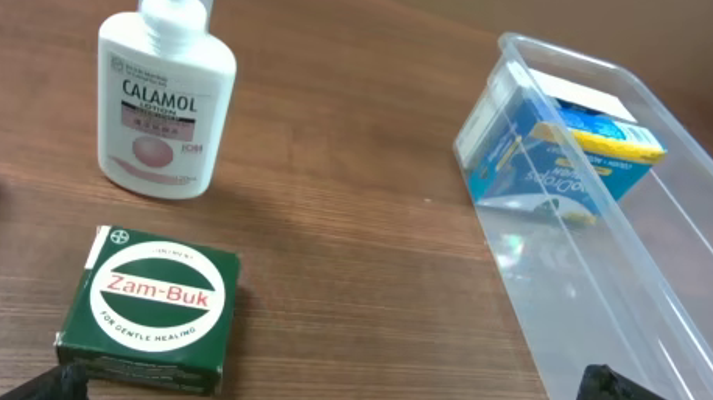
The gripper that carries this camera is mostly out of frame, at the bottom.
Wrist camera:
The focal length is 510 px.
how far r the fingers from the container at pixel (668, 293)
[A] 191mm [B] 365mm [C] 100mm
A
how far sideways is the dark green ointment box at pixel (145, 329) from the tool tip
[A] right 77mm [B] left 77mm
B
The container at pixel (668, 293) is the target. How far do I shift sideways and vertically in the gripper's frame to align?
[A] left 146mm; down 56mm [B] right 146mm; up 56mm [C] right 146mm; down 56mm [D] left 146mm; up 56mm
C
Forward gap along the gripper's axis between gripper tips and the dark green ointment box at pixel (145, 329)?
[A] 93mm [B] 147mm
A
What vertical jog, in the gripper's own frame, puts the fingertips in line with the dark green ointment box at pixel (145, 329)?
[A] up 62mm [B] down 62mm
B
